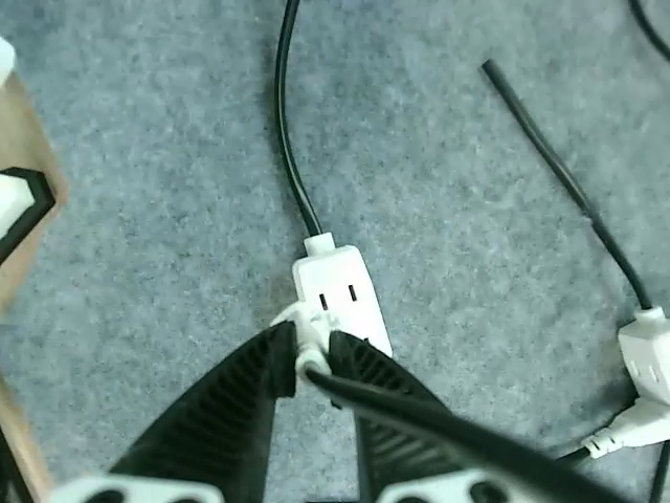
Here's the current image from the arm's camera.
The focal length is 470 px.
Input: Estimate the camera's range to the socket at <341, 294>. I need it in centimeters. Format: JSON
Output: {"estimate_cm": 18.0}
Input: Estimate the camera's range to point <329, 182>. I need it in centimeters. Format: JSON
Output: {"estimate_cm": 19.6}
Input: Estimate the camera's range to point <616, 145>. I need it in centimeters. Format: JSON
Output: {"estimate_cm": 21.6}
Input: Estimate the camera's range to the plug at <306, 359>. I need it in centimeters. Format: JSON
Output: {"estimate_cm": 12.2}
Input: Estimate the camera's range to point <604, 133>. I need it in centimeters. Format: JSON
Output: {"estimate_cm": 21.5}
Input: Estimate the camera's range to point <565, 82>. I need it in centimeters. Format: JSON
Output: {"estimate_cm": 21.1}
